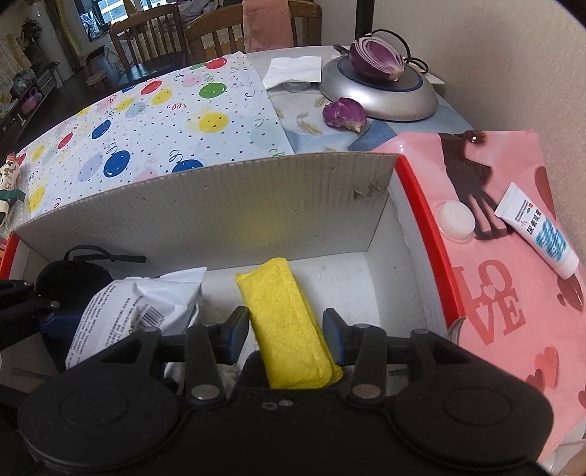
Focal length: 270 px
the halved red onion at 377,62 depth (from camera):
24.9 cm
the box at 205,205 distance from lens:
14.5 cm
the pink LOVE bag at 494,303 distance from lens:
16.6 cm
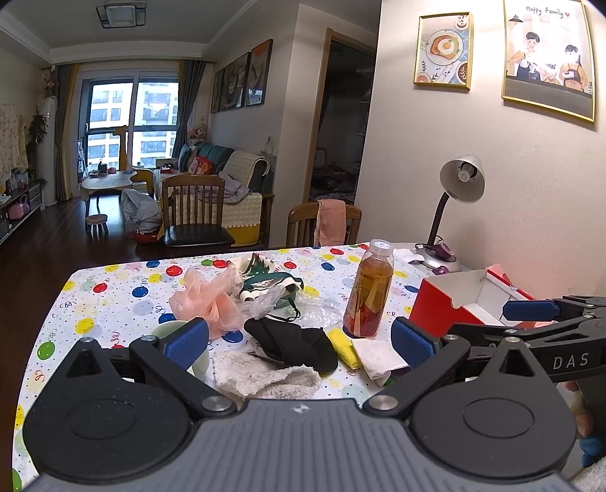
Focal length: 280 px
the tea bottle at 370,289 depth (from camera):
46.2 cm
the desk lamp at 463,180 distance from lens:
67.7 cm
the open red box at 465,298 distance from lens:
62.7 cm
